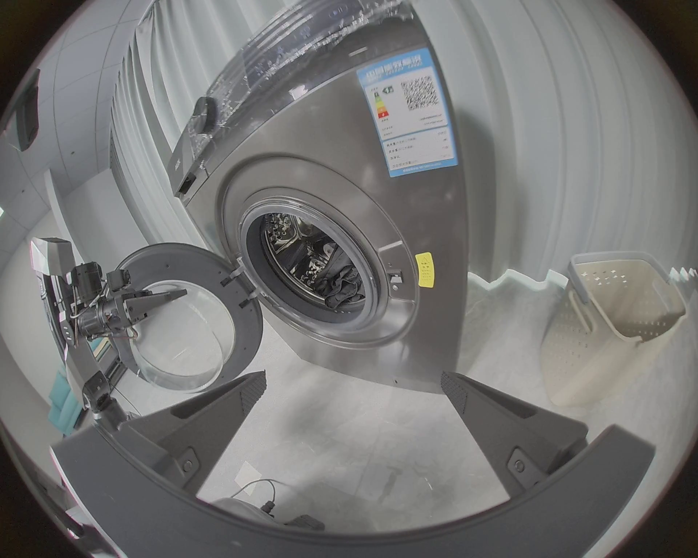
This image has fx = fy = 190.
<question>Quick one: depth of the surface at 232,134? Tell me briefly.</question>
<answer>About 7.8in.</answer>
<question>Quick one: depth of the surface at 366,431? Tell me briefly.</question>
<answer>About 19.0in.</answer>
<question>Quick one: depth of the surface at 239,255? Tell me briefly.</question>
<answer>About 16.9in.</answer>
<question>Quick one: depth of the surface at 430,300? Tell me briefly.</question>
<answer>About 10.4in.</answer>
